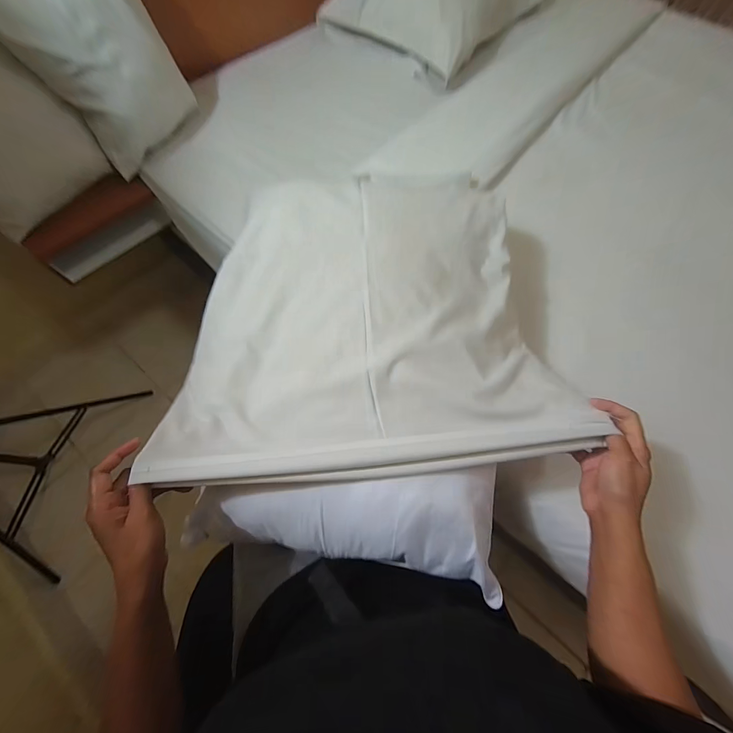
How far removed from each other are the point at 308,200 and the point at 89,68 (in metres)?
0.54

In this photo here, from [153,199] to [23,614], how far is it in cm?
110.7

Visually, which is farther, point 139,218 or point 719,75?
point 719,75

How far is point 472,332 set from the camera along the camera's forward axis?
0.42 m

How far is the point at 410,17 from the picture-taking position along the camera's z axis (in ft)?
3.01

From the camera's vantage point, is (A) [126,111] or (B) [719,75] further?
(B) [719,75]

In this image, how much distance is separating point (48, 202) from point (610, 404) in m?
1.10

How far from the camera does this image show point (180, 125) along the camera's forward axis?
797mm

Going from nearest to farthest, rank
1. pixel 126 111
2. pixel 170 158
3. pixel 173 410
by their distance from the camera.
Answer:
pixel 173 410 → pixel 126 111 → pixel 170 158

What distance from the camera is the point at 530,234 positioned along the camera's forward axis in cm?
65.3

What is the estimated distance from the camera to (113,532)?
11.81 inches

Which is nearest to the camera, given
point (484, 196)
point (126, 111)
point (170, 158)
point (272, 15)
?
point (484, 196)

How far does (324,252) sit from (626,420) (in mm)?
433

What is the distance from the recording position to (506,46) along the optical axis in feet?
3.46

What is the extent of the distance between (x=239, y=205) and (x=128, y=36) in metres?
0.37

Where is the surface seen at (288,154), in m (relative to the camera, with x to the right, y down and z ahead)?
(-0.189, -0.517, 0.764)

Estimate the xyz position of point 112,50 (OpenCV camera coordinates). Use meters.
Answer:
(-0.503, -0.626, 0.621)

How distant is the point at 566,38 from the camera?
1.06 m

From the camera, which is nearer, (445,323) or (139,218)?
(445,323)

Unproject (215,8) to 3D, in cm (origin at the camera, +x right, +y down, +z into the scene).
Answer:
(-39.8, -94.3, 82.4)

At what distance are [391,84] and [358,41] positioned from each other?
0.741ft

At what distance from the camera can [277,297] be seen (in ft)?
1.45

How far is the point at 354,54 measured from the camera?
969 millimetres
